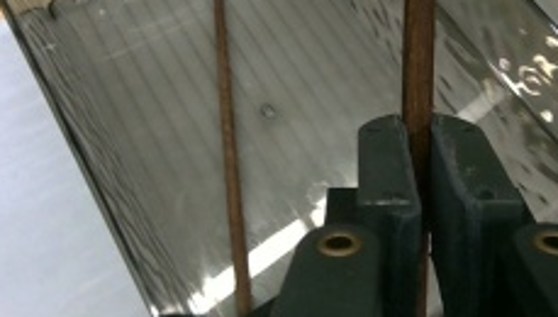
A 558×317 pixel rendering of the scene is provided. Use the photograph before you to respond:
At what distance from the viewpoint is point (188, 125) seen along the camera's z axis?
0.938 feet

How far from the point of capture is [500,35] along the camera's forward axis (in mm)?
239

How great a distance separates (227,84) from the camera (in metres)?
0.289

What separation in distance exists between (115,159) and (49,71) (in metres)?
0.052

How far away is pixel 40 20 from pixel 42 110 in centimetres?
4.8

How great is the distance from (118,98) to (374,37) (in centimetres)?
14.2

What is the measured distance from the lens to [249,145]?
27.8 cm

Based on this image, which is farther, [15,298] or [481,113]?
[15,298]

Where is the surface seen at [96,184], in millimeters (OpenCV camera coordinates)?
(-63, 8, 202)

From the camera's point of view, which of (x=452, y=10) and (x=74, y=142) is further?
(x=452, y=10)

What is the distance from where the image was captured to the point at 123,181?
252mm

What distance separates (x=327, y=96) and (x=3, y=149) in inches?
6.53

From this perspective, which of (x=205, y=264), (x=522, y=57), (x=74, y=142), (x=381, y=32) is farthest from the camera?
(x=381, y=32)

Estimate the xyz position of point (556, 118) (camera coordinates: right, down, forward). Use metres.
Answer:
(0.131, -0.019, 0.231)

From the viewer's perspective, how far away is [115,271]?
265 millimetres

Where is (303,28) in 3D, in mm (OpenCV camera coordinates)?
(15, -75, 301)

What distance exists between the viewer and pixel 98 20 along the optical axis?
0.316 m

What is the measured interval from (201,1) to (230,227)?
0.137 meters

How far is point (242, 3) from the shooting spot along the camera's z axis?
1.022 feet

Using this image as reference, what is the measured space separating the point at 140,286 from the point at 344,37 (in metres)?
0.179

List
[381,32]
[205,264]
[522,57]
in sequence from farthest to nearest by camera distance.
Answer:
[381,32]
[205,264]
[522,57]

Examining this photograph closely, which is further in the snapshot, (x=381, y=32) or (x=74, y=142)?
(x=381, y=32)

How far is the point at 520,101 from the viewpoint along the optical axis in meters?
0.198
